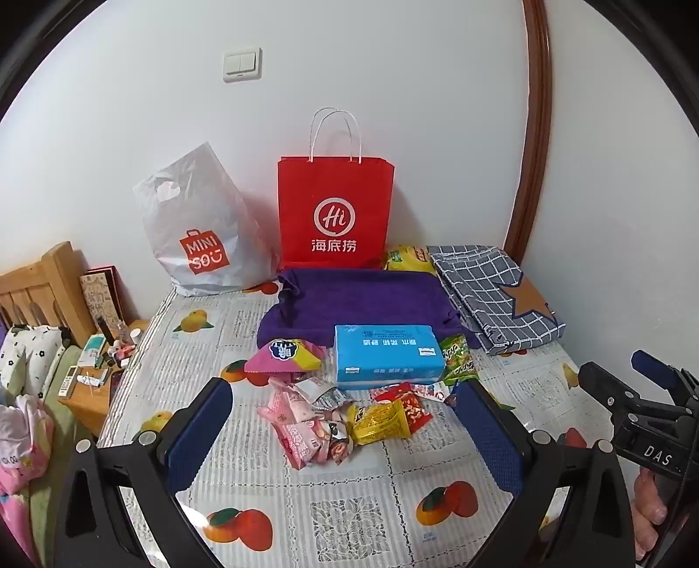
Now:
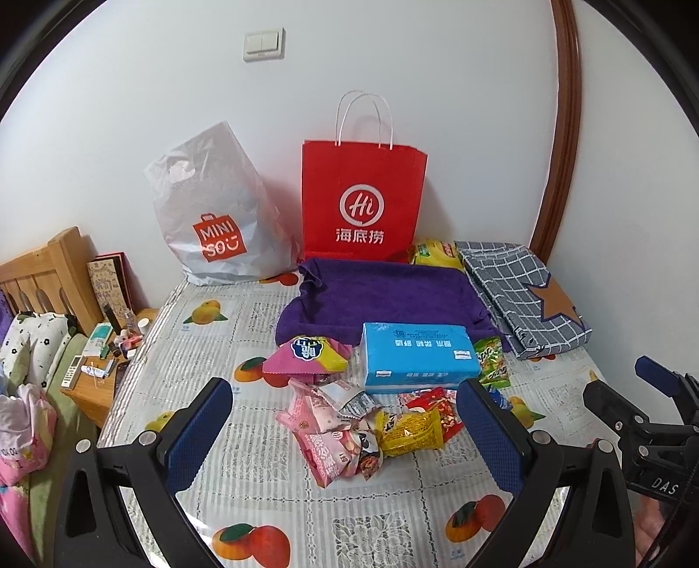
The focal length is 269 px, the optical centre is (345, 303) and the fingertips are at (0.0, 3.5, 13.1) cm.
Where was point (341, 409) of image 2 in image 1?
[314, 402]
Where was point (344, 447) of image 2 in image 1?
[315, 434]
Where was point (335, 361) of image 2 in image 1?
[309, 360]
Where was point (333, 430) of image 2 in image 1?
[307, 420]
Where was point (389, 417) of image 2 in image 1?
[358, 410]
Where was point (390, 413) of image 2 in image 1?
[360, 406]
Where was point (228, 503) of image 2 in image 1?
[217, 490]
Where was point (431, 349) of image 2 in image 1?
[397, 347]
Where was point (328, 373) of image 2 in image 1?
[304, 372]
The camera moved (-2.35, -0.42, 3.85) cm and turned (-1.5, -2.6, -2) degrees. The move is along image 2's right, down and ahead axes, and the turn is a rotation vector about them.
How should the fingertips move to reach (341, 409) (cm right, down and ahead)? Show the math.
Match in image 1: (314, 402)
Lens distortion: too large to triangulate
Estimated depth ≈ 28.1 cm
Right of the camera ≈ -0.4 cm
Down from the camera ≈ 11.6 cm
Offset = (right, down, depth) − fingertips = (-0.4, 11.6, 28.1) − (0.0, 3.5, 13.1) = (-0.4, 8.1, 15.0) cm
Is that point where the fingertips would close? no
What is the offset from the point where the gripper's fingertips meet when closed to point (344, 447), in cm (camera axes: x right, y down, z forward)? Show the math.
Match in image 1: (315, 434)
Lens distortion: too large to triangulate
Estimated depth ≈ 22.9 cm
Right of the camera ≈ -0.1 cm
Down from the camera ≈ 13.6 cm
Offset = (right, down, depth) − fingertips = (-0.1, 13.6, 22.9) − (0.0, 3.5, 13.1) = (-0.1, 10.1, 9.8) cm
Is that point where the fingertips would close? no
